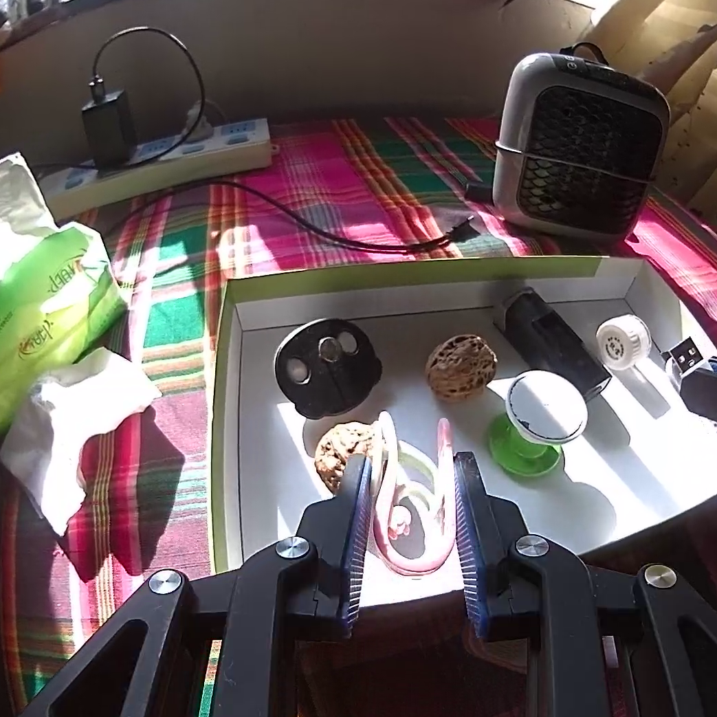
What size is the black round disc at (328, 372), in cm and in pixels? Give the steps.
True span ≈ 4.1 cm
Opposite edges: (303, 324), (349, 410)
Span in pixels = √((349 - 303)² + (410 - 324)²) = 98 px
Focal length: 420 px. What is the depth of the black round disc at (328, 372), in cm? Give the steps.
Distance from the camera = focal length × true span / span in pixels = 420 × 4.1 / 98 = 17.6 cm
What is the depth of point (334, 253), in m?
0.25
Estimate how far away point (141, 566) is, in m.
0.13
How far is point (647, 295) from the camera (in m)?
0.23
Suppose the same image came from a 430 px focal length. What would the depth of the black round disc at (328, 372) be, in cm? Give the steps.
Distance from the camera = focal length × true span / span in pixels = 430 × 4.1 / 98 = 18.0 cm
